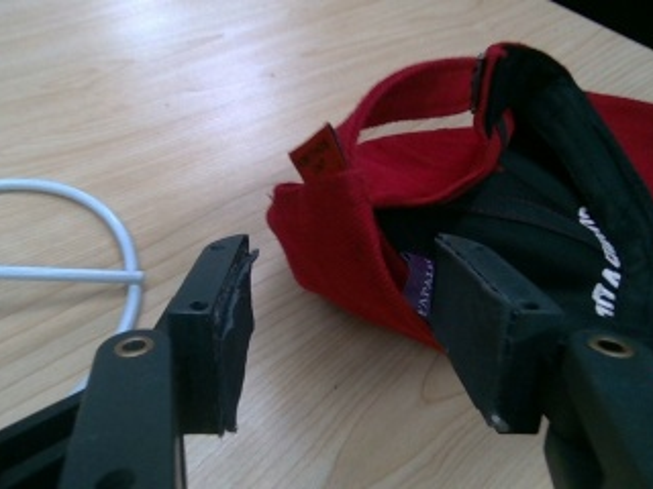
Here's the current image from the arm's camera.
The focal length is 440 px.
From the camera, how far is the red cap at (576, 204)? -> 247 mm.
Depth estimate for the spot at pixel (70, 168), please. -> 225 mm or so.
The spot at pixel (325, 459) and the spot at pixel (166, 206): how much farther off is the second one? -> About 60 mm.
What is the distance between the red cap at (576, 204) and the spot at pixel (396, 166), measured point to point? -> Looks like 100 mm.
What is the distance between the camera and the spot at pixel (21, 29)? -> Roughly 297 mm from the viewpoint.
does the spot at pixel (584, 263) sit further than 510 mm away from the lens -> No
